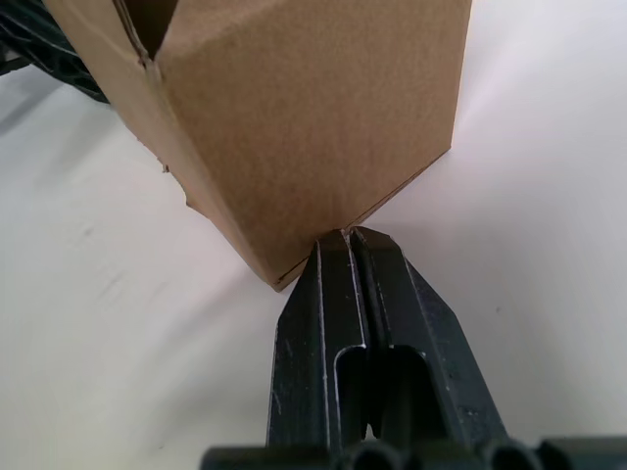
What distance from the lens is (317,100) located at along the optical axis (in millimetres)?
69

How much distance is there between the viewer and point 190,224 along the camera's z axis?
12.3 centimetres

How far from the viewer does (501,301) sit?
87 millimetres

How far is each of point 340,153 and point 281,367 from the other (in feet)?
0.147

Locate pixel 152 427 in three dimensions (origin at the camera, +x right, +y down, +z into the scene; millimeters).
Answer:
(-37, 45, 88)

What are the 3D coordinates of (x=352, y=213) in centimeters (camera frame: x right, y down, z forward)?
(1.0, -0.5, 10.0)

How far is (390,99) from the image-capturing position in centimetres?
8.1

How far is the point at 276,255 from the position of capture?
0.289 feet

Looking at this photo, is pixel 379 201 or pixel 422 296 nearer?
pixel 422 296

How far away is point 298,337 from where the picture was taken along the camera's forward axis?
2.42 inches

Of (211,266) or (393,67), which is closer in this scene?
(393,67)

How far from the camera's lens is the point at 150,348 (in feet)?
0.325

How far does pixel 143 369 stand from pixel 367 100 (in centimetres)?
8.3

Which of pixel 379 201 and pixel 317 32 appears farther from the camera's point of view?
pixel 379 201

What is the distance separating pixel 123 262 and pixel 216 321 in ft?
0.133

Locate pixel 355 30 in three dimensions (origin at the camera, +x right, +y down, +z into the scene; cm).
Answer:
(0.7, -3.5, 6.6)

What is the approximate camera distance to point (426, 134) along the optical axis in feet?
0.322

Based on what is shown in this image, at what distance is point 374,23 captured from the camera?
6.7cm

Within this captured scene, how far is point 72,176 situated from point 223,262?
0.279 ft

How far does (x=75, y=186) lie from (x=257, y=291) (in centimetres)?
9.4
